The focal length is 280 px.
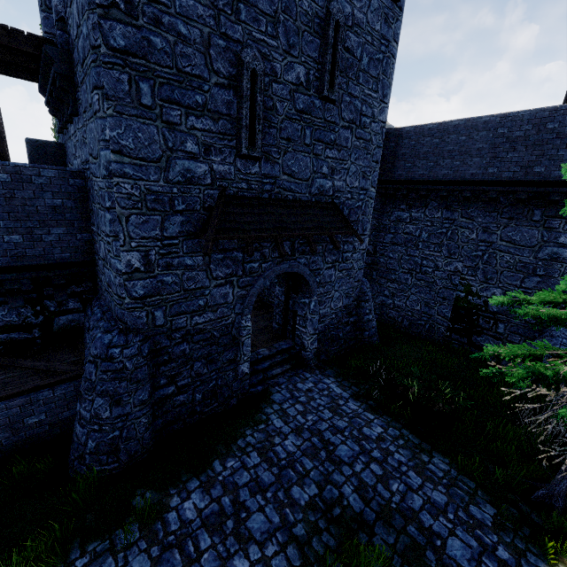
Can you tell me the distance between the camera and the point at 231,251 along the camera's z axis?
8.07 metres

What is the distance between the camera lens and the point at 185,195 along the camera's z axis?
6.83 metres

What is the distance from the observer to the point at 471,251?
13312mm

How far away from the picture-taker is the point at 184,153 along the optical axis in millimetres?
6570

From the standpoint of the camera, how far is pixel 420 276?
15.3 metres

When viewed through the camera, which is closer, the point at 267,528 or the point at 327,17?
the point at 267,528

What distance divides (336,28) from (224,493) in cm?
1255

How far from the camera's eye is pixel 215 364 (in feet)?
28.0

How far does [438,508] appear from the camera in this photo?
6.23 meters

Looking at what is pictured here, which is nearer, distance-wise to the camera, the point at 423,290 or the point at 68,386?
the point at 68,386

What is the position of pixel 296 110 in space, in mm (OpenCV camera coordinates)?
(373, -5026, 8227)

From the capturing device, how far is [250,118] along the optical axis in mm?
7297

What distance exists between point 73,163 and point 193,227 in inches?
232

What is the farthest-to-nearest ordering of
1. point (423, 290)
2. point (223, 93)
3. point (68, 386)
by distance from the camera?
point (423, 290)
point (68, 386)
point (223, 93)

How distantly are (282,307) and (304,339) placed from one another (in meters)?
1.72

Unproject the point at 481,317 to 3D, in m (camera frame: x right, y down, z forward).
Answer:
(9.35, 1.61, 13.38)

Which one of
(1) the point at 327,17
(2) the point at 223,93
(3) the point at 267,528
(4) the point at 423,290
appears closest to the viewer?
(3) the point at 267,528

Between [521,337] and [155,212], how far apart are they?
15043mm

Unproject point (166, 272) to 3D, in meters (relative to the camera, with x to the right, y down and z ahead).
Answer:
(-2.91, -0.27, 7.02)

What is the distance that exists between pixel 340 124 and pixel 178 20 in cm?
550

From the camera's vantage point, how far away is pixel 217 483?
637 centimetres

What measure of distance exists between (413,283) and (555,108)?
8.72 meters

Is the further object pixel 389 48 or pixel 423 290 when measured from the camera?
pixel 423 290
